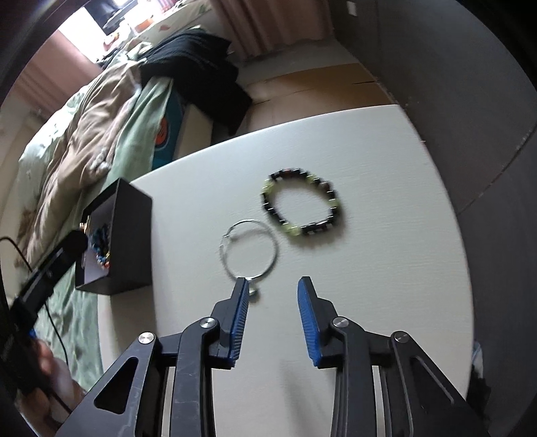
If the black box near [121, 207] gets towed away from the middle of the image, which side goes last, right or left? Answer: Right.
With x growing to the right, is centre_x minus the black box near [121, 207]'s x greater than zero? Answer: Yes.
